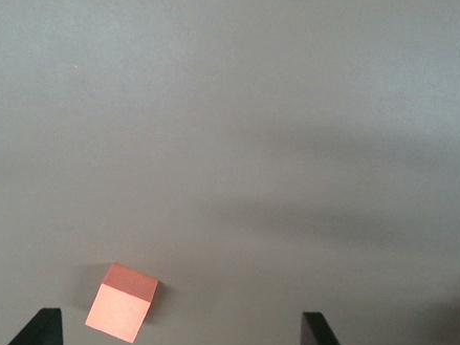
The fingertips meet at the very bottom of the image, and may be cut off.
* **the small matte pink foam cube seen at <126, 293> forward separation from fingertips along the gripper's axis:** 0.305 m
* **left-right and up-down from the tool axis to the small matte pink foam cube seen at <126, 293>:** left by 0.086 m, down by 0.098 m
